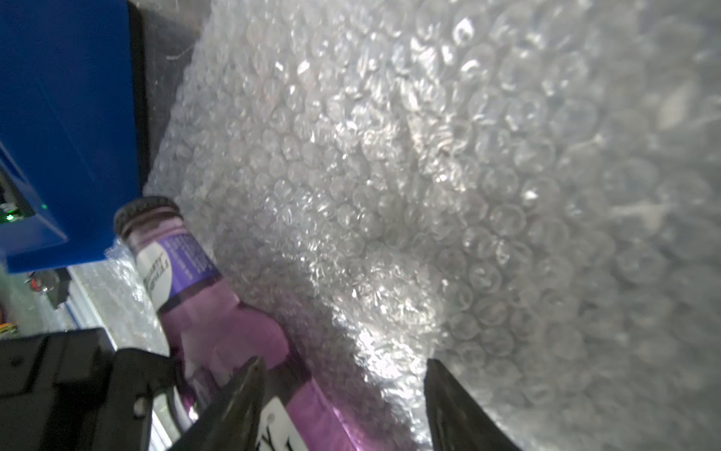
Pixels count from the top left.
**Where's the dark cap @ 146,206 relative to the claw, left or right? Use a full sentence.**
Relative to the gripper, the dark cap @ 146,206 is on the left.

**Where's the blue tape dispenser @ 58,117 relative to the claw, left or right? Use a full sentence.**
The side of the gripper that the blue tape dispenser @ 58,117 is on is the left.

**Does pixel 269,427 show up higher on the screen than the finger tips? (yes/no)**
No.

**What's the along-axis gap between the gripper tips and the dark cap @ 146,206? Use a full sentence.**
The dark cap @ 146,206 lies ahead of the gripper tips, along the gripper axis, by 48 mm.

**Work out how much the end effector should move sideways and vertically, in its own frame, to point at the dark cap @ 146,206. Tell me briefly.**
Move the gripper 97 mm left and 42 mm up.

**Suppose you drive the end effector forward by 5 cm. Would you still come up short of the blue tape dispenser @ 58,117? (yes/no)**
yes

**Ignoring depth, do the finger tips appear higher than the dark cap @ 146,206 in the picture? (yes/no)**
No.

